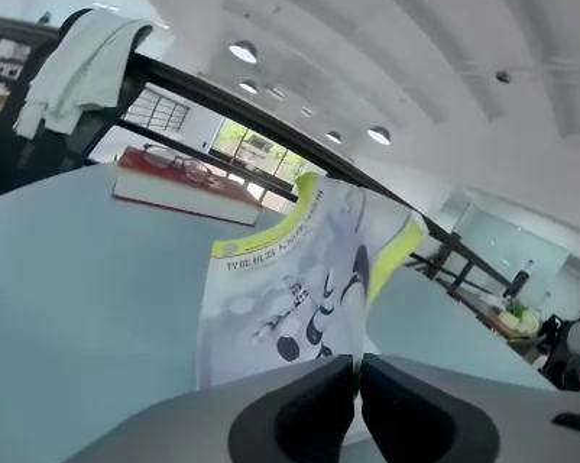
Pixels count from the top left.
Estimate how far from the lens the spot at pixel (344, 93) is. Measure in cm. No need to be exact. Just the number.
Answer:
512
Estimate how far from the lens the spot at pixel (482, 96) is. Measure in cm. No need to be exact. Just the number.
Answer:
249
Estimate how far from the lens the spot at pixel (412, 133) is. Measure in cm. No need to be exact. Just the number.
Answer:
477
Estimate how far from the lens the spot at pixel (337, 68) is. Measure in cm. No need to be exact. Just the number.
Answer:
436
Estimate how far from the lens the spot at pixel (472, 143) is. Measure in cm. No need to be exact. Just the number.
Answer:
326
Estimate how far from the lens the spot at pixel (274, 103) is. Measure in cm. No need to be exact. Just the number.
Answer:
592
